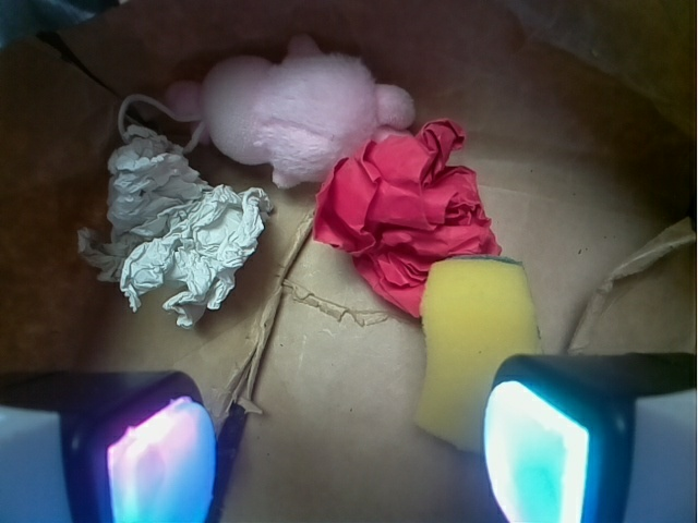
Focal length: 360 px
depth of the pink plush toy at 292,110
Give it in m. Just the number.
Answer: 0.117
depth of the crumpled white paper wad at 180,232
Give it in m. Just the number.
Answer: 0.125
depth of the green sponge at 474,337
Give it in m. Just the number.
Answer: 0.093
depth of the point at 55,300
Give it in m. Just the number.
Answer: 0.151
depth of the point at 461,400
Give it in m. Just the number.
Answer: 0.096
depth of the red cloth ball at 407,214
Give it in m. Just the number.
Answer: 0.102
